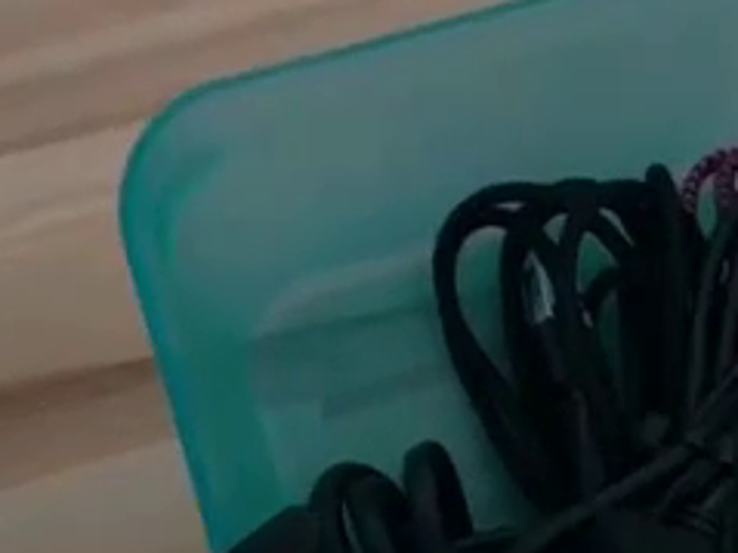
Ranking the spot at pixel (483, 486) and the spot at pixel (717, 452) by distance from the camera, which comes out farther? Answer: the spot at pixel (483, 486)
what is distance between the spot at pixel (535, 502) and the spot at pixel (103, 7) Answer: 5.6 inches
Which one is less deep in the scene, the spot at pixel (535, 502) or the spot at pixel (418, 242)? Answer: the spot at pixel (535, 502)
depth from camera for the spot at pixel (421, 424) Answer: 7.6 inches
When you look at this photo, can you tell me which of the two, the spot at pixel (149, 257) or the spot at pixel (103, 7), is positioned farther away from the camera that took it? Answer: the spot at pixel (103, 7)
